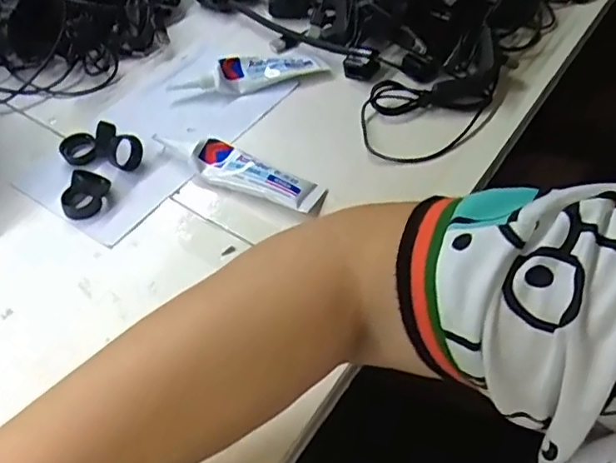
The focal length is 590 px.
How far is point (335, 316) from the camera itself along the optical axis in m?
0.27

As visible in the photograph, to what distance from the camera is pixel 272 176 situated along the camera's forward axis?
1.487 ft

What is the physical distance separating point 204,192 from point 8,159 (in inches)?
6.76

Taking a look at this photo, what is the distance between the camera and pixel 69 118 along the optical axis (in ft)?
1.70

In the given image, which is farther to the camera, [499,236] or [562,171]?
[562,171]

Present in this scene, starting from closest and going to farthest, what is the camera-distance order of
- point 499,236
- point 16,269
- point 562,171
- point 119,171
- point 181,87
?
1. point 499,236
2. point 16,269
3. point 119,171
4. point 181,87
5. point 562,171

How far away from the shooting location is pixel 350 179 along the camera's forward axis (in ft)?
1.69

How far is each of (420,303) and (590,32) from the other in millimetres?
505

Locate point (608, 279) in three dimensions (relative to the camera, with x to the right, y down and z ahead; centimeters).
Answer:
(10.9, 1.7, 21.4)

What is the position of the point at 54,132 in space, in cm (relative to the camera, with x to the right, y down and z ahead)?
(-21.9, -8.5, 50.9)

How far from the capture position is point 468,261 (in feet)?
0.78

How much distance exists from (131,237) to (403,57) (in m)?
0.30

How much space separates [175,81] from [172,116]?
3.5 centimetres

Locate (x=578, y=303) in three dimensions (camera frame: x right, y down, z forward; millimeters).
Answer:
(100, 27, 218)

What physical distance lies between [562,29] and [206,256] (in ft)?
1.43

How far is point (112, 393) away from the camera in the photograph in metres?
0.26

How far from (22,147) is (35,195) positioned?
2.41 inches

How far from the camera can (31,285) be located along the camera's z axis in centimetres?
41.1

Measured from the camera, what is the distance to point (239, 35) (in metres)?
0.61

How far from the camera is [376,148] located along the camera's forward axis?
1.579ft

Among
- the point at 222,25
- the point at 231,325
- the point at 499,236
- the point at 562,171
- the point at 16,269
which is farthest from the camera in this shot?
the point at 562,171

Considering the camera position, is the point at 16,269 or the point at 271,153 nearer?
the point at 16,269

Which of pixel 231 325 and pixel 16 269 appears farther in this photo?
pixel 16 269
